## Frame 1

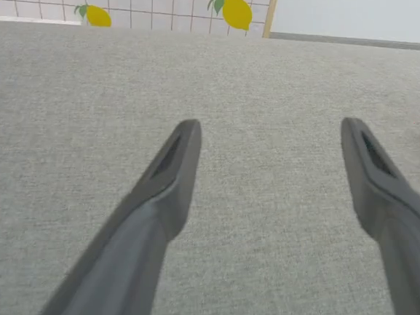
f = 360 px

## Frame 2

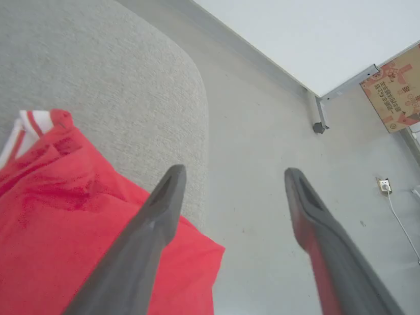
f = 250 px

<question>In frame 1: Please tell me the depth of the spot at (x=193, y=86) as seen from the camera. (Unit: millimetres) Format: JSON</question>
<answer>{"estimate_mm": 304}</answer>
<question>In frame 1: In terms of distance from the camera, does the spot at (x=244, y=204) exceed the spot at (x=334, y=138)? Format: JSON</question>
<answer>{"estimate": false}</answer>
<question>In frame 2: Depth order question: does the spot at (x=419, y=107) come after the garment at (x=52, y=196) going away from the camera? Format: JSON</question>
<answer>{"estimate": true}</answer>
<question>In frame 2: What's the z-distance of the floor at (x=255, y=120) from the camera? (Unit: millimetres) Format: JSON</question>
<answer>{"estimate_mm": 1022}</answer>
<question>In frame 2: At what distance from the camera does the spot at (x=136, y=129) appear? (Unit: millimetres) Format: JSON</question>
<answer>{"estimate_mm": 248}</answer>
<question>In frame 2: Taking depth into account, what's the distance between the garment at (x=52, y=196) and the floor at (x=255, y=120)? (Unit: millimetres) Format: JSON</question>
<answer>{"estimate_mm": 932}</answer>
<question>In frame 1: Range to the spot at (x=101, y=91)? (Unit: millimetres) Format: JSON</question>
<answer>{"estimate_mm": 282}</answer>
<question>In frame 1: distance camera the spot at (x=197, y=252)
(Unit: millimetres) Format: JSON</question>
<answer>{"estimate_mm": 194}</answer>
